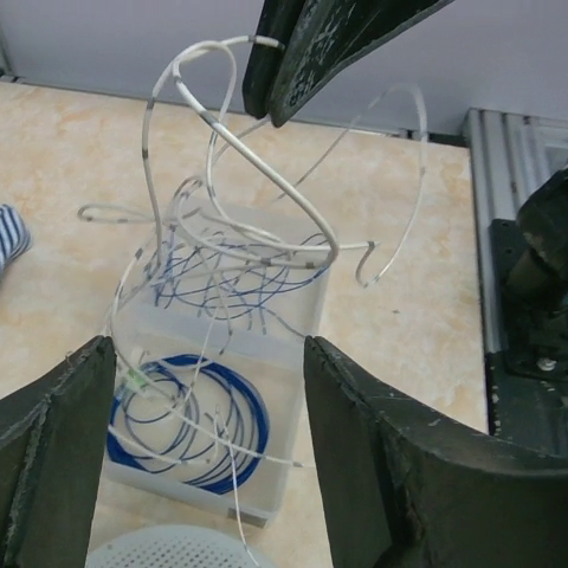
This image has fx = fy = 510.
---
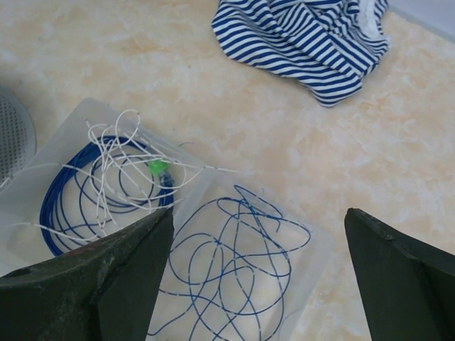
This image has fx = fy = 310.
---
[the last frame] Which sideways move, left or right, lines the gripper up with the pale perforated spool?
left
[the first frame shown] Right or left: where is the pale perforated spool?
left
